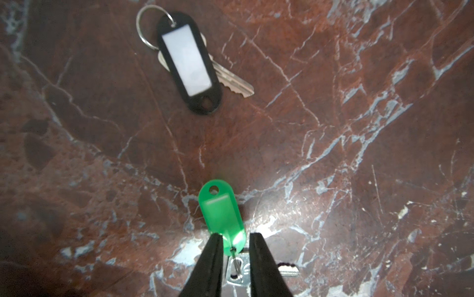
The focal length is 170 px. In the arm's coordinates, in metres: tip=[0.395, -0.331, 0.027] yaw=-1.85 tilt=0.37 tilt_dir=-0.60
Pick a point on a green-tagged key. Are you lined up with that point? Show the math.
Green-tagged key: pixel (220, 210)
Spot straight below the gripper: (234, 230)
Error right in the picture ≈ -0.009 m
Error up in the picture ≈ 0.013 m
Picture right, in the arm's axes = (cos(yaw), sin(yaw)) = (cos(-1.85), sin(-1.85)) = (-0.276, -0.961)
Picture up, in the arm's axes = (-sin(yaw), cos(yaw)) = (0.961, -0.276)
Move = error right × picture right + error up × picture up = -0.009 × (-0.276, -0.961) + 0.013 × (0.961, -0.276) = (0.015, 0.005) m
Target = tip + move = (0.395, -0.331) + (0.015, 0.005) = (0.410, -0.326) m
Distance to move = √(0.015² + 0.005²) = 0.016 m
Lined up (within 0.02 m)? 0.016 < 0.02, so yes
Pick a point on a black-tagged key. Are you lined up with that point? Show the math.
Black-tagged key: pixel (189, 61)
Spot straight below the gripper: (234, 230)
Error right in the picture ≈ -0.024 m
Error up in the picture ≈ 0.093 m
Picture right, in the arm's axes = (cos(yaw), sin(yaw)) = (cos(-1.85), sin(-1.85)) = (-0.276, -0.961)
Picture up, in the arm's axes = (-sin(yaw), cos(yaw)) = (0.961, -0.276)
Move = error right × picture right + error up × picture up = -0.024 × (-0.276, -0.961) + 0.093 × (0.961, -0.276) = (0.096, -0.003) m
Target = tip + move = (0.395, -0.331) + (0.096, -0.003) = (0.491, -0.334) m
Distance to move = √(0.096² + (-0.003)²) = 0.096 m
Lined up (within 0.02 m)? 0.096 ≥ 0.02, so no
